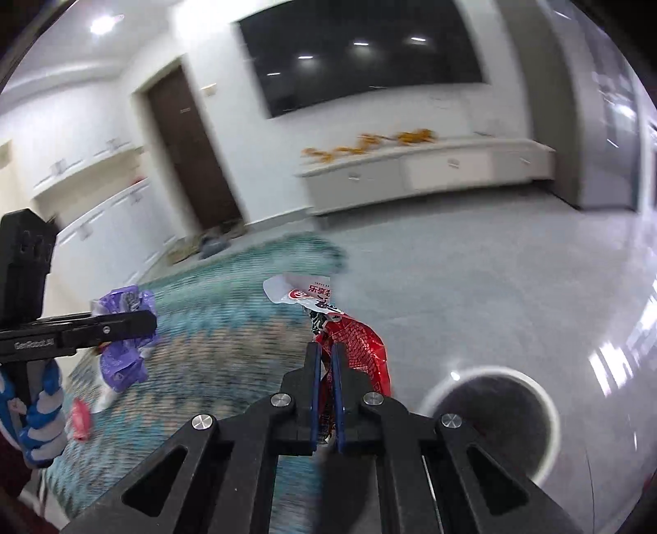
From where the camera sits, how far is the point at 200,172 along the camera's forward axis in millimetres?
2253

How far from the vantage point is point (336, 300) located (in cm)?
103.1

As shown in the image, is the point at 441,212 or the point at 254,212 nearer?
the point at 441,212

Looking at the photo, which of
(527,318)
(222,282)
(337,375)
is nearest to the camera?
(337,375)

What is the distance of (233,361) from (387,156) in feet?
4.66

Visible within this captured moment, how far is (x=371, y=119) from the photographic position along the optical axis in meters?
1.38

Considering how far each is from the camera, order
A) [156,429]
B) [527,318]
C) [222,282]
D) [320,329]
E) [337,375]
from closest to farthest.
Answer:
1. [337,375]
2. [320,329]
3. [156,429]
4. [222,282]
5. [527,318]

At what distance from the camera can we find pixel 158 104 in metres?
1.74

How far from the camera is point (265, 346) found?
0.857 ft

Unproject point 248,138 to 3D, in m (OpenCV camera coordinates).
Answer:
(-0.546, -1.055, 1.533)

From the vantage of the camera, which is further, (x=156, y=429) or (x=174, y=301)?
(x=174, y=301)

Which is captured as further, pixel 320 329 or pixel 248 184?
pixel 248 184

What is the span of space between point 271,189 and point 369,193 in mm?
761

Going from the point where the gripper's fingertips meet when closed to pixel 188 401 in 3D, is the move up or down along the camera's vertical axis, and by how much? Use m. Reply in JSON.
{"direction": "down", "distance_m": 0.090}

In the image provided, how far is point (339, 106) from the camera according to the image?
4.414ft

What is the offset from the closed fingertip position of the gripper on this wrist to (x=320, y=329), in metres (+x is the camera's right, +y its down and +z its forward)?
(-0.003, -0.013, 0.004)

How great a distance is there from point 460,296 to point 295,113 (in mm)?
1493

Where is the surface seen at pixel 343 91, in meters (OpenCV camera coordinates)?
(0.119, -1.229, 1.248)

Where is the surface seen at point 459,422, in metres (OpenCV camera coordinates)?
(0.044, 0.045, 0.066)

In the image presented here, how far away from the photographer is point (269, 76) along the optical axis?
3.890 ft

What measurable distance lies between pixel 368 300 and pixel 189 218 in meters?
2.41

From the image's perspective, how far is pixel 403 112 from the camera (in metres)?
1.32

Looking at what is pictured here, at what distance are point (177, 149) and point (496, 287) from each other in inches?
117.17

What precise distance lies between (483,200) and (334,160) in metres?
1.04

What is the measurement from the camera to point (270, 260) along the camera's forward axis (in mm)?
419

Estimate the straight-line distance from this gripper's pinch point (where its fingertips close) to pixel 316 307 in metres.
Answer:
0.03

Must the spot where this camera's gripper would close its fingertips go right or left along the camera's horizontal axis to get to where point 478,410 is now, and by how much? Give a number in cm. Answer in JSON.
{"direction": "right", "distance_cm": 30.2}
